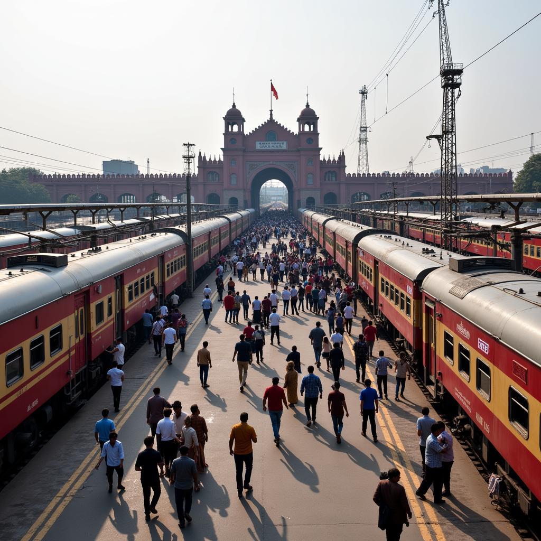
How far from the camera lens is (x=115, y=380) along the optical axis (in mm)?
12867

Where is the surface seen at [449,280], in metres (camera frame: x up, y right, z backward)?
(-0.20, 3.67, -12.09)

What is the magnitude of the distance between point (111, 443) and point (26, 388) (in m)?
2.13

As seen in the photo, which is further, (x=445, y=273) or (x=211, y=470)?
(x=445, y=273)

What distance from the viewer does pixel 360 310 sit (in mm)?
25109

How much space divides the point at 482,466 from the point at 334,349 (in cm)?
539

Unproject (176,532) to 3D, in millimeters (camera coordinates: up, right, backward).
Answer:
(-3697, -1322, -8297)

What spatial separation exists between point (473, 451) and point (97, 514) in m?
6.57

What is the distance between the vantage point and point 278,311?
2589 centimetres

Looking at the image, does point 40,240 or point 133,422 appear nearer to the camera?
point 133,422

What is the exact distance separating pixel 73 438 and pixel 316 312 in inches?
586

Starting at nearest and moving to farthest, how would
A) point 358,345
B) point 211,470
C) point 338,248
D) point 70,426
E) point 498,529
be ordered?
point 498,529, point 211,470, point 70,426, point 358,345, point 338,248

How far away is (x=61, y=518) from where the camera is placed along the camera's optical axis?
862 cm

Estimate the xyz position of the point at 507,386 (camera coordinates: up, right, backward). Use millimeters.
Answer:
(-1583, 3235, -8039)

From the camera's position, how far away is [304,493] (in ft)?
30.7

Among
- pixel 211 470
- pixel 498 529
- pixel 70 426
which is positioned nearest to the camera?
pixel 498 529

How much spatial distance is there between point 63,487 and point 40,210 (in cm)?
1052

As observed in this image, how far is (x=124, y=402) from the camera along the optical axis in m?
13.9

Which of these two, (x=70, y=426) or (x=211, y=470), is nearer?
(x=211, y=470)

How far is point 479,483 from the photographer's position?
9609mm

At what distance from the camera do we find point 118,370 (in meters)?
12.8

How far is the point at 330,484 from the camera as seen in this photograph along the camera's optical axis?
9648 millimetres

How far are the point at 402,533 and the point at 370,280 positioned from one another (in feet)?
49.3
